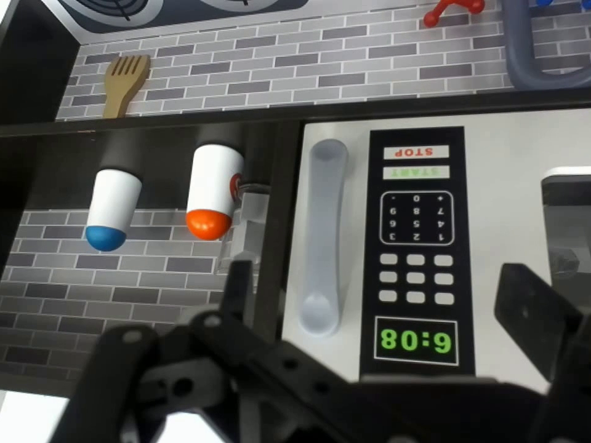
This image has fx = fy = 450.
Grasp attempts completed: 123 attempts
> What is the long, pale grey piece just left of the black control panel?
A door handle
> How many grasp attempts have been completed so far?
So far, 123 grasp attempts have been completed.
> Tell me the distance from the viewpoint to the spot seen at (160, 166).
Its depth is about 0.324 m.
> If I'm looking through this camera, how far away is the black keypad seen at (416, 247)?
Roughly 0.217 m.
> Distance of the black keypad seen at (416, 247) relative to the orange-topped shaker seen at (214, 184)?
Just about 0.129 m.
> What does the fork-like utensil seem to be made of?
Wood, by the look of it
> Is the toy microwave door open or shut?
The microwave door looks shut.
